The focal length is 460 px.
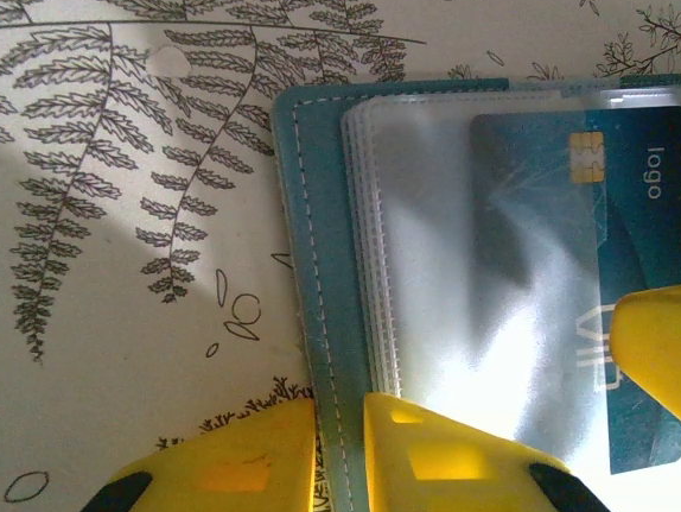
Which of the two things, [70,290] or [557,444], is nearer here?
[70,290]

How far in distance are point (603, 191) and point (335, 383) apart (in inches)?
2.84

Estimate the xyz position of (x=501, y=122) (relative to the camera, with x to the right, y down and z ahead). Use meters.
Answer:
(0.033, -0.027, 0.094)

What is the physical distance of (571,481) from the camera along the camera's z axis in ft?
0.199

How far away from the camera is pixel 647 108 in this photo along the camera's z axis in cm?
10.3

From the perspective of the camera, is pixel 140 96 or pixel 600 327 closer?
pixel 140 96

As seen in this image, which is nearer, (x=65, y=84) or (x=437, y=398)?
(x=65, y=84)

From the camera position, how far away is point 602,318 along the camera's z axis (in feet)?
0.353

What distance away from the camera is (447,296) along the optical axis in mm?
95

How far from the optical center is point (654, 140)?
10.3cm

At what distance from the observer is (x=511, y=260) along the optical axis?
9.9cm

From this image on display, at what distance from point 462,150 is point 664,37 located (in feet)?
0.340

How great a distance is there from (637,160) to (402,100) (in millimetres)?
57

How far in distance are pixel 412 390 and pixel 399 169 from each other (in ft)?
0.146

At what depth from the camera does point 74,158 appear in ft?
0.247

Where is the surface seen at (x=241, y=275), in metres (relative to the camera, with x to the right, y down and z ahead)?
(-0.019, 0.004, 0.088)

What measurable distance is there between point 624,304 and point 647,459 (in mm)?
49

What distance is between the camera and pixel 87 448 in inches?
3.06

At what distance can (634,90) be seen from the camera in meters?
0.104

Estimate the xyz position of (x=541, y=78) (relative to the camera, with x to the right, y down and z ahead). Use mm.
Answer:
(53, -47, 121)
